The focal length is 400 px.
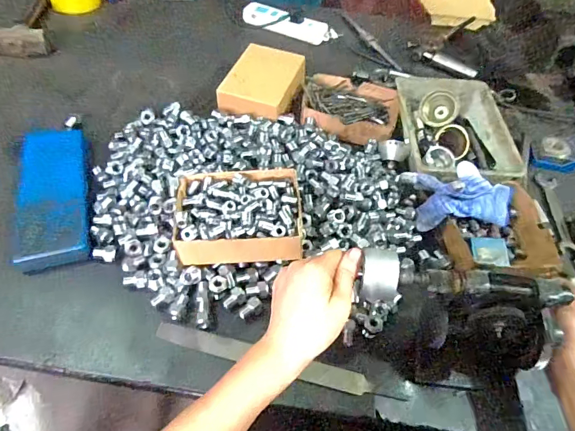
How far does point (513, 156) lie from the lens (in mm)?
653

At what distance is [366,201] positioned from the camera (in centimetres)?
59.4

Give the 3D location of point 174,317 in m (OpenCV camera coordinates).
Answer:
(-0.137, 0.124, 0.483)

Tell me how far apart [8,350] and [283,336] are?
0.366 metres

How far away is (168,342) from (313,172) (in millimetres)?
325

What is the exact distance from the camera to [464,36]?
1.023 m

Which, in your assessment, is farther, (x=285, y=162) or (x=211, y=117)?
(x=211, y=117)

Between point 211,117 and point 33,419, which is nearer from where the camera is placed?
point 33,419

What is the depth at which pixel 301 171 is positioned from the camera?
0.631m

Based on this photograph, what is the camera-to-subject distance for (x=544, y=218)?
62.2cm

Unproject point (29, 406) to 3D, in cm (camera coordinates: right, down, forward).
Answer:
(-29.3, 21.8, 45.4)

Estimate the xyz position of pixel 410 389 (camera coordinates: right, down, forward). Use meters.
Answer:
(0.145, 0.204, 0.469)

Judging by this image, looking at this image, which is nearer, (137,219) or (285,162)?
(137,219)

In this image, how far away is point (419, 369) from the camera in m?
0.479

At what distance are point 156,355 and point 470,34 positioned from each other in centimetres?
103.0

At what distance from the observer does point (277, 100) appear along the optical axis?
0.714 meters

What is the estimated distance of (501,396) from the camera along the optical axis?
1.532ft

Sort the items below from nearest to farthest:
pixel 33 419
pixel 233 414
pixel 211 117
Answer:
pixel 233 414 < pixel 33 419 < pixel 211 117

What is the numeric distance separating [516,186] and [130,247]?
58.1 centimetres

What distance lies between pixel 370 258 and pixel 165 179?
1.209ft

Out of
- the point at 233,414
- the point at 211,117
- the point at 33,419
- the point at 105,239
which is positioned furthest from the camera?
the point at 211,117

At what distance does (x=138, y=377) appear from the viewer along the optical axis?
46.0 cm

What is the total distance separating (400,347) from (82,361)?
1.255ft
